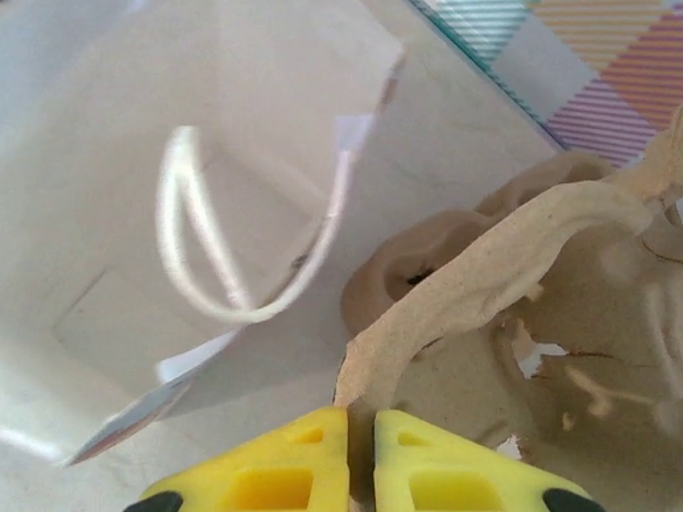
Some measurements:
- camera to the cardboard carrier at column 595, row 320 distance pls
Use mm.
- 153 millimetres
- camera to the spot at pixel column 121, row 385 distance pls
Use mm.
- 406 millimetres
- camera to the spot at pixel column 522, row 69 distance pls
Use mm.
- 538 millimetres
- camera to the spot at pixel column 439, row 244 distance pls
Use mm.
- 338 millimetres
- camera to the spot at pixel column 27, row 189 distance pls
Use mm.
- 268 millimetres
